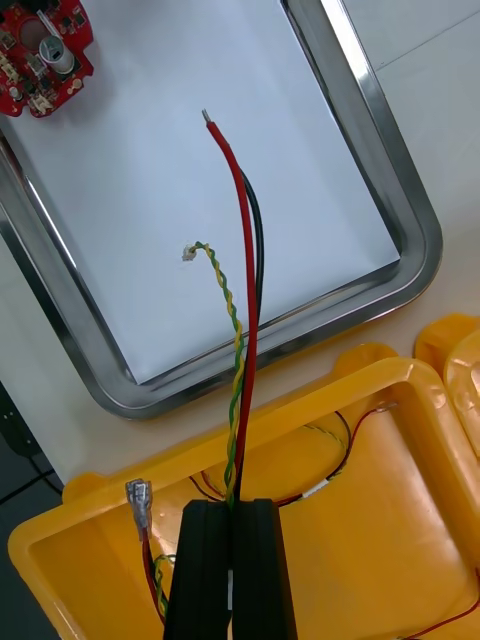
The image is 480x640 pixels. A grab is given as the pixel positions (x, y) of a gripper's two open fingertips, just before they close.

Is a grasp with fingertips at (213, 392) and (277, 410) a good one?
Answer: Yes

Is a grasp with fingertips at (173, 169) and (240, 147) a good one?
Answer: No

